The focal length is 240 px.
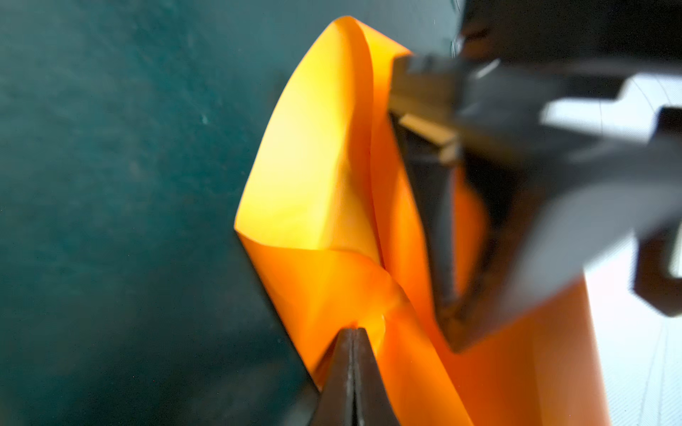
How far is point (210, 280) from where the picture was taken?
0.218 ft

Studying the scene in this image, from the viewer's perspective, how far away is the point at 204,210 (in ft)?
0.22

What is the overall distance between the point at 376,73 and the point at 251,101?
0.173 feet

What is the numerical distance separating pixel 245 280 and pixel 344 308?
0.142 feet

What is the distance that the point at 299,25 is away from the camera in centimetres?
10.0

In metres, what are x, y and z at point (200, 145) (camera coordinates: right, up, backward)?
(-0.040, 0.017, -0.067)

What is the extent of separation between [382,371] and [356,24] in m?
0.14

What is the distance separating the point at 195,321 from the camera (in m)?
0.06

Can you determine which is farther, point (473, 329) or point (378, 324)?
point (378, 324)

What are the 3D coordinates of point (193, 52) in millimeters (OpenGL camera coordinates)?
(-42, 41, -66)

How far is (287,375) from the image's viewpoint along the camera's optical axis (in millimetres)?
86

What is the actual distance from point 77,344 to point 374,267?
0.09 m

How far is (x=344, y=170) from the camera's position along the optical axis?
107mm

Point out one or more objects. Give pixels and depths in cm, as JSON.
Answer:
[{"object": "wrapping paper", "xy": [313, 166], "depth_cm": 9.8}]

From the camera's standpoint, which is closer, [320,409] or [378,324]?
[320,409]

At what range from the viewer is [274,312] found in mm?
83

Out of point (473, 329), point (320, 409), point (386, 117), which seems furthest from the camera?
point (386, 117)

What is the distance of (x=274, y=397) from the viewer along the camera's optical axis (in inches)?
3.19
